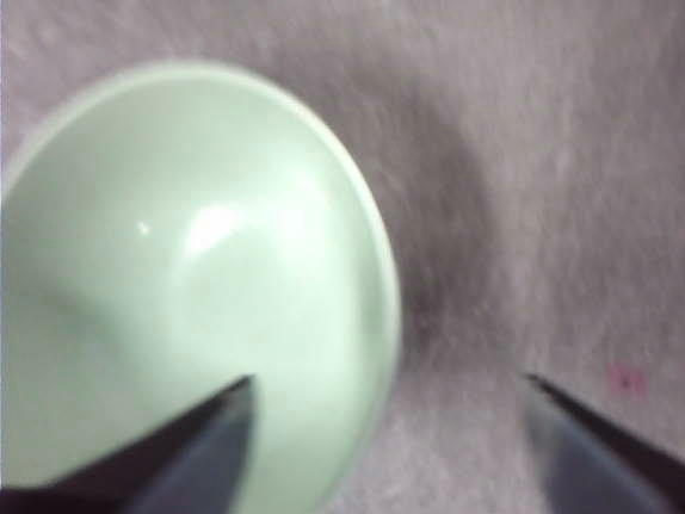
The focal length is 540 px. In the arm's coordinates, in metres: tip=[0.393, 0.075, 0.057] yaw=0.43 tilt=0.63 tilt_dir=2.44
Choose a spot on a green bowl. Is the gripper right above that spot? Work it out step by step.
Green bowl: at (195, 239)
Spot straight below the gripper: (390, 388)
Error right in the picture ≈ -0.086 m
Error up in the picture ≈ 0.054 m
Picture right, in the arm's axes = (cos(yaw), sin(yaw)) = (cos(0.43), sin(0.43)) = (0.909, 0.417)
Picture up, in the arm's axes = (-sin(yaw), cos(yaw)) = (-0.417, 0.909)
Move = error right × picture right + error up × picture up = -0.086 × (0.909, 0.417) + 0.054 × (-0.417, 0.909) = (-0.101, 0.013) m
Target = tip + move = (0.393, 0.075) + (-0.101, 0.013) = (0.292, 0.088) m
Distance to move = √((-0.101)² + 0.013²) = 0.102 m
Lined up (within 0.02 m)? 0.102 ≥ 0.02, so no
